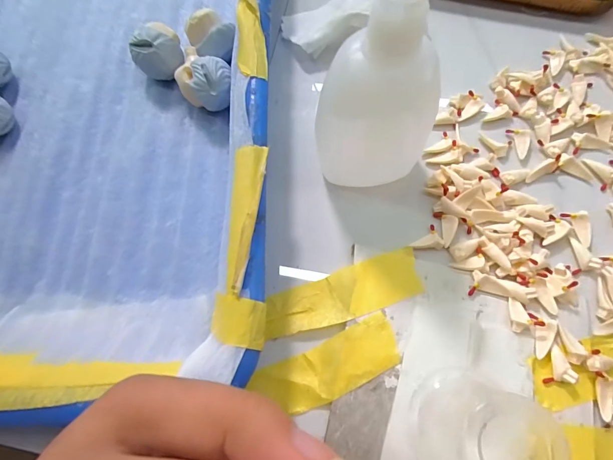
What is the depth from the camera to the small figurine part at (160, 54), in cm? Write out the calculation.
Edges: (157, 21), (157, 80)
Actual size across the view ≈ 2.8 cm
Size in the image = 80 - 21 = 59 px
Focal length ≈ 350 px
Distance = focal length · actual size / size in the image = 350 · 2.8 / 59 = 16.6 cm
